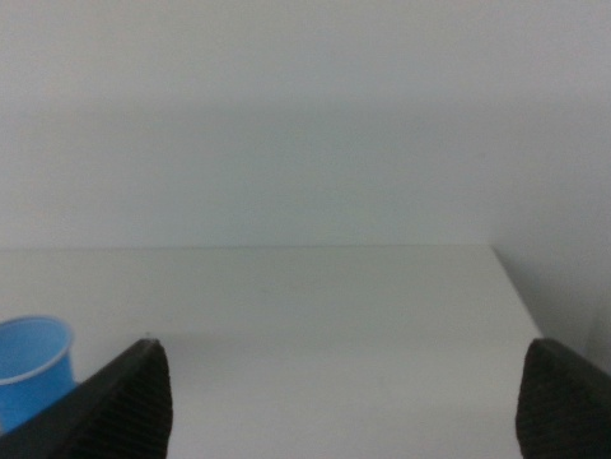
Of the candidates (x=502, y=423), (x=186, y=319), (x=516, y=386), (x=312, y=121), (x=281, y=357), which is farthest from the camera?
(x=312, y=121)

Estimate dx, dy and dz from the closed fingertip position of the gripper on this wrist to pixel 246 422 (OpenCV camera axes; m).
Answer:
(-0.053, 0.114, 0.319)

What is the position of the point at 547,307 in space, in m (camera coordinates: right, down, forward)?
(0.304, 0.098, 0.722)

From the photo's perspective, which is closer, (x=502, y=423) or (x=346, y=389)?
(x=502, y=423)

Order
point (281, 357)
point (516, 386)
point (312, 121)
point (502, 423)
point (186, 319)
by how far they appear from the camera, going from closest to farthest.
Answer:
point (502, 423), point (516, 386), point (281, 357), point (186, 319), point (312, 121)

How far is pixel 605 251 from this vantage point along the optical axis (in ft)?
2.246

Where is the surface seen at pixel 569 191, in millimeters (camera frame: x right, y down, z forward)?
(297, -42, 649)

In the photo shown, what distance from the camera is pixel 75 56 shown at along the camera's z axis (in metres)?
0.576

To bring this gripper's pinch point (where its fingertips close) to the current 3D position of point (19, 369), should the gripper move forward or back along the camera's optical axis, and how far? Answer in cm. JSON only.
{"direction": "forward", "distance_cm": 28.1}

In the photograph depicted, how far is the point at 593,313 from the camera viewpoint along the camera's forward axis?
72.7 cm

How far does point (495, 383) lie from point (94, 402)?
436 millimetres

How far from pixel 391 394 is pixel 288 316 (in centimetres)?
13.9

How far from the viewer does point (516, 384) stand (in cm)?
46.8

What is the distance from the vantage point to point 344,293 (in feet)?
1.944

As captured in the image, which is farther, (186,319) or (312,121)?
(312,121)

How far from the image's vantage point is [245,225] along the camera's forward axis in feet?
2.181

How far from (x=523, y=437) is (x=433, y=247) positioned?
0.569m

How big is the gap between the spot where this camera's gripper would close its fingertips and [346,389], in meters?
0.363

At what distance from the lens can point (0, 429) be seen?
0.436 meters

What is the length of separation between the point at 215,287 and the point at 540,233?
38.0 cm

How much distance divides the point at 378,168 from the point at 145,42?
0.273 metres

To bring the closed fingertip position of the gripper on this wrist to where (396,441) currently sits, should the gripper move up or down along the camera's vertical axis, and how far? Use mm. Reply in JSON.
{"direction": "down", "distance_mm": 121}

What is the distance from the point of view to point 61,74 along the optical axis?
1.916ft

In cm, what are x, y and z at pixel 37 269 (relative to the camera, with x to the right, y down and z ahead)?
(-30.3, 4.5, 65.5)

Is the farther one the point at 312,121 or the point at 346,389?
the point at 312,121

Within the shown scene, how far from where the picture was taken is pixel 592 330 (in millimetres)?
728

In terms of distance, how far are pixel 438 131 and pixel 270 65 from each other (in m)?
0.191
